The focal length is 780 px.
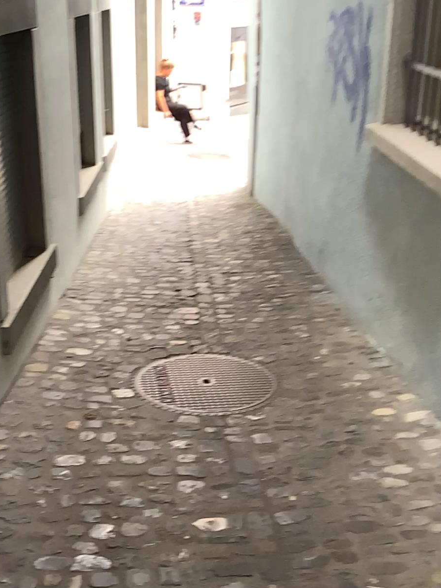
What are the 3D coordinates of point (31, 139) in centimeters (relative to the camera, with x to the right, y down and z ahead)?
(-100, -82, 417)

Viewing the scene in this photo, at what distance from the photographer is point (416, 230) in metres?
3.62

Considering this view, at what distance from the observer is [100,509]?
268 centimetres

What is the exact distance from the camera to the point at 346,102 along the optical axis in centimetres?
477

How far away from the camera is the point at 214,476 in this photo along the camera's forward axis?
9.62 feet

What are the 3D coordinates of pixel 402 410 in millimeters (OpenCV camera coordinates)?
(795, 511, 3401)

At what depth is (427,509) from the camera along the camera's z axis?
2684 millimetres

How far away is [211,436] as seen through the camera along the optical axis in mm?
3235

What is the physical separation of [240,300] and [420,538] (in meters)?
2.51

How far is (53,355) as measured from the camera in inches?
155

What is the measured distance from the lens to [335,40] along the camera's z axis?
16.2ft

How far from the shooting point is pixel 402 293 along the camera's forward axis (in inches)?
150

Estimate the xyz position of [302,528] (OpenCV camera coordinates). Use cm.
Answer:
(28, 79, 262)

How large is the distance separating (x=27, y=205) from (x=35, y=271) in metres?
0.36
